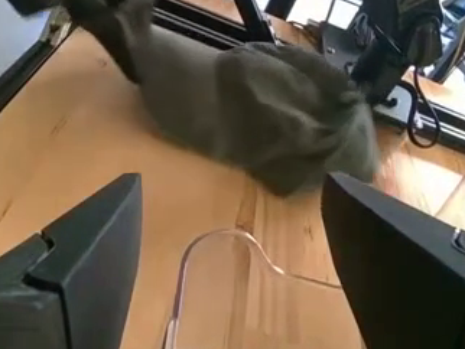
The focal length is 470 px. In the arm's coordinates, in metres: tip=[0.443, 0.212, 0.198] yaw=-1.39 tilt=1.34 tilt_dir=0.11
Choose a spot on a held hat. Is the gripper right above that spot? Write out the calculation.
Held hat: at (260, 117)
Spot straight below the gripper: below the image
Offset right in the image ≈ 0.084 m
Offset up in the image ≈ 0.247 m
Image right, in the arm's axes = (cos(yaw), sin(yaw)) = (cos(-1.39), sin(-1.39)) = (0.180, -0.984)
Image up, in the arm's axes = (-sin(yaw), cos(yaw)) = (0.984, 0.180)
Move = offset right × image right + offset up × image up = 0.084 × (0.180, -0.984) + 0.247 × (0.984, 0.180) = (0.258, -0.038) m
Goal = tip + move = (0.443, 0.212) + (0.258, -0.038) = (0.701, 0.174) m
Distance to move = √(0.258² + (-0.038)²) = 0.261 m
Lined up (within 0.02 m)? 0.261 ≥ 0.02, so no
